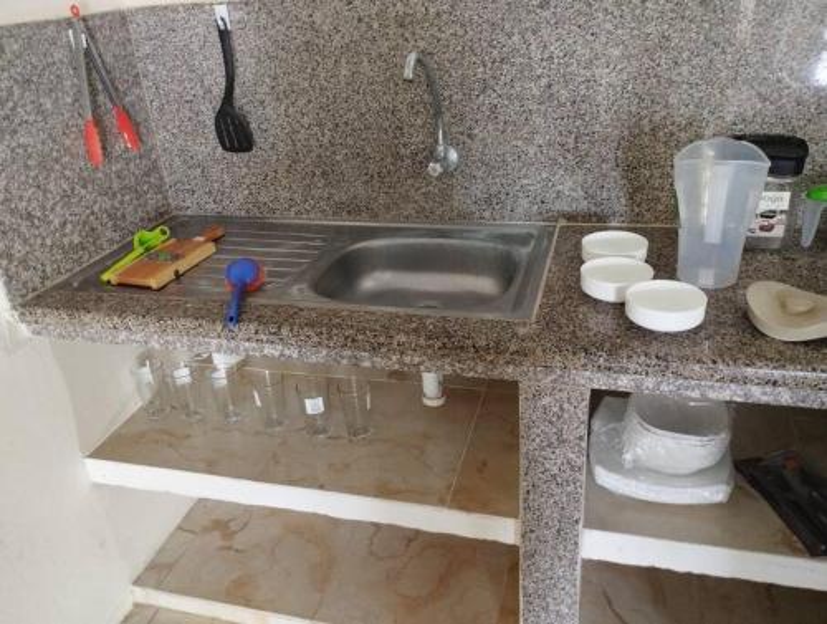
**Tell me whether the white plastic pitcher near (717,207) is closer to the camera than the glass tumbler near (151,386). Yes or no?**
yes

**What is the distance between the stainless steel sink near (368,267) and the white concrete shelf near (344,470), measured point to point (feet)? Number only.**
1.4

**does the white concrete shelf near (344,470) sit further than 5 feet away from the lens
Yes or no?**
yes

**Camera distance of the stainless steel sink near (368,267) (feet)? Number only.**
7.2

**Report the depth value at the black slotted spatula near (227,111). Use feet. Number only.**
7.2

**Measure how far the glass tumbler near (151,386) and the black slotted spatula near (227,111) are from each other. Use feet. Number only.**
1.9

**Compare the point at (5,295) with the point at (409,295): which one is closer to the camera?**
point at (5,295)

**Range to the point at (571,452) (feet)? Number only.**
5.7

